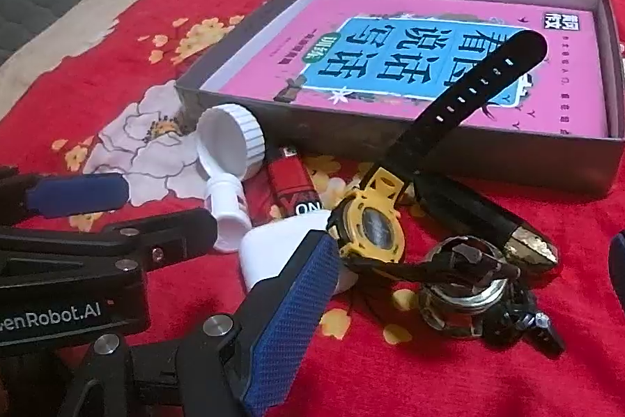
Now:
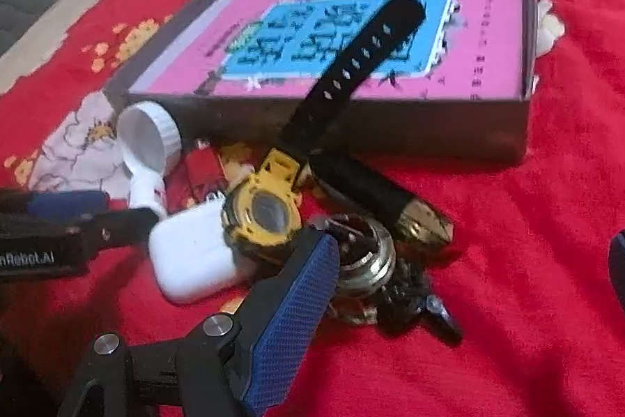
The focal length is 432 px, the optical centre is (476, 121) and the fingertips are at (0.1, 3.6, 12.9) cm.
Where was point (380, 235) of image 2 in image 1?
[498, 256]
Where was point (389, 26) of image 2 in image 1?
[511, 59]
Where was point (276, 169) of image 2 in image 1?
[380, 187]
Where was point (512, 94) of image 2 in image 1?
[600, 133]
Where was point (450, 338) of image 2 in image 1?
[551, 350]
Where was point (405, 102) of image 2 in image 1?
[499, 131]
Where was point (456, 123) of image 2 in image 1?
[548, 156]
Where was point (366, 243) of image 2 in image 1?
[487, 264]
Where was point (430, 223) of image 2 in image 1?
[538, 246]
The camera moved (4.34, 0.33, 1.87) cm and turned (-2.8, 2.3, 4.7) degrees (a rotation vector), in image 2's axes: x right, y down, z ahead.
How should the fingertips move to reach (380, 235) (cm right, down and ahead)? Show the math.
Match in image 1: (498, 256)
Lens distortion: small
With the camera's turn undone = (498, 256) rotated by (2.8, -2.3, -4.7) degrees = (490, 231)
Shift in x = 490 - 380 = 110 px
Pixels from centre = 490 - 476 = 14 px
Depth = (focal length × move right - pixels from centre × move ahead) / shift = (432 × 4.34 - 14 × 1.87) / 110 = (1874.88 - 26.18) / 110 = 1848.7 / 110 = 16.8 cm
Right of the camera ≈ -3.9 cm
Down from the camera ≈ 4.6 cm
From the fingertips = (right, down, depth) - fingertips = (-3.9, 4.6, 16.8) - (0.1, 3.6, 12.9) = (-4.0, 1.0, 3.9) cm
Between the fingers? no
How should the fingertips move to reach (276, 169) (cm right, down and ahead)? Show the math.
Match in image 1: (380, 187)
Lens distortion: too large to triangulate
Depth ≈ 19.6 cm
Right of the camera ≈ -9.9 cm
Down from the camera ≈ 2.4 cm
From the fingertips = (right, down, depth) - fingertips = (-9.9, 2.4, 19.6) - (0.1, 3.6, 12.9) = (-10.0, -1.2, 6.7) cm
Between the fingers? no
